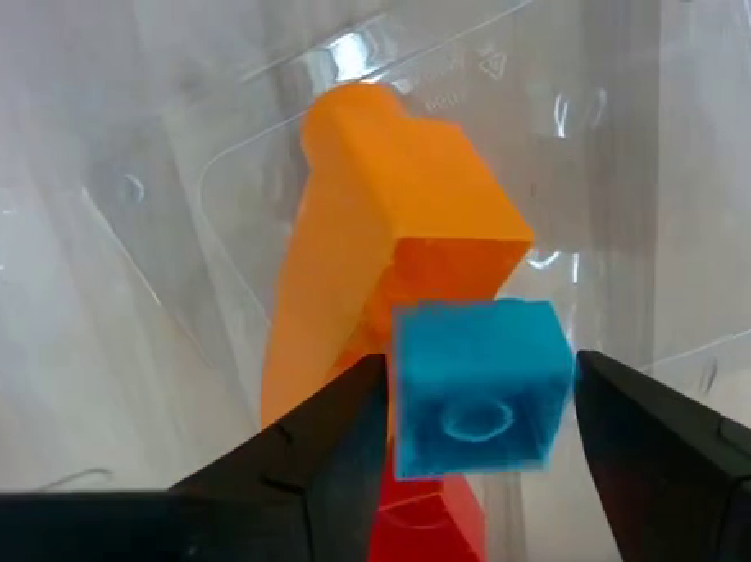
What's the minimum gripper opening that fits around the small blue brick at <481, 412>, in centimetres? 3.0 centimetres
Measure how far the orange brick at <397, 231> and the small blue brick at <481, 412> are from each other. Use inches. 1.4 inches
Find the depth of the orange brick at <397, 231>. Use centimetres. 9.3 centimetres
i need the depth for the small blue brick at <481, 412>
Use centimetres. 9.2 centimetres
